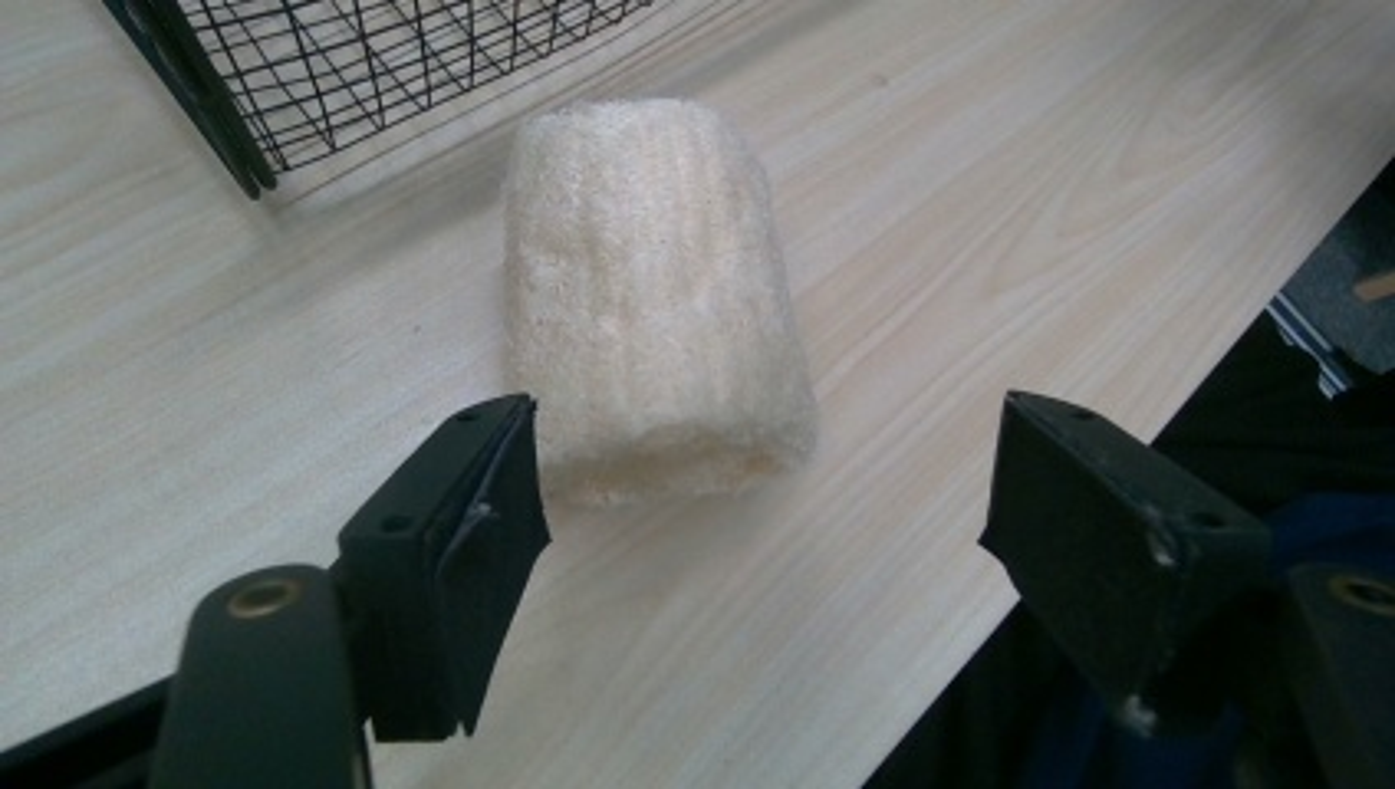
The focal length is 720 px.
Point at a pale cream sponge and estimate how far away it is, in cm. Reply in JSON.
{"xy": [656, 353], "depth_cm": 12.8}
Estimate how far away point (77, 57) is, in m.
0.177
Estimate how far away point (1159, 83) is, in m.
0.283
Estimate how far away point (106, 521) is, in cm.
15.4
